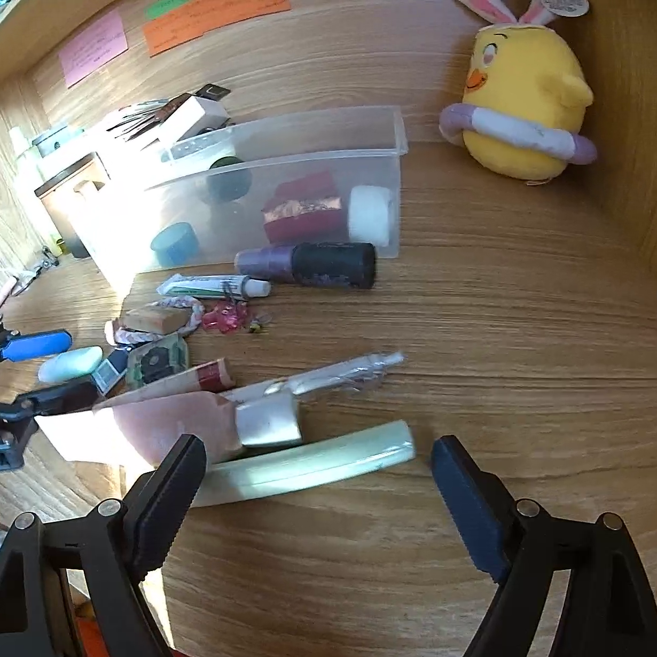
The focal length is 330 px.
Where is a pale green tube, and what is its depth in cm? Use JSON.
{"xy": [347, 456], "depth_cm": 11.3}
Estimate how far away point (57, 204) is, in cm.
25.3
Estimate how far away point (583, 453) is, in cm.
10.2
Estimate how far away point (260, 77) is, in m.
0.31
